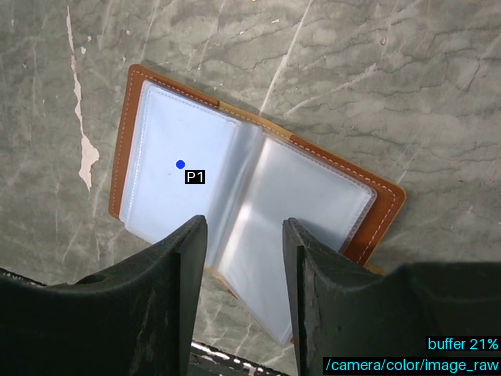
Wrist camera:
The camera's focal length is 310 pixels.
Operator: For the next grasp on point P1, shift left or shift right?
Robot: Left.
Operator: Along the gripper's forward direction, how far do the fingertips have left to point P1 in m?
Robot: Around 0.037 m.
